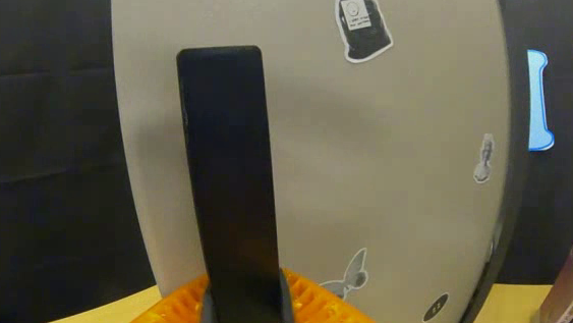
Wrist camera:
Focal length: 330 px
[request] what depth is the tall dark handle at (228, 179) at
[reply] 11.4 centimeters
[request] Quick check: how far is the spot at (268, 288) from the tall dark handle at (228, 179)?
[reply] 5.9 centimeters
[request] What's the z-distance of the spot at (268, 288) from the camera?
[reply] 13.3 centimeters
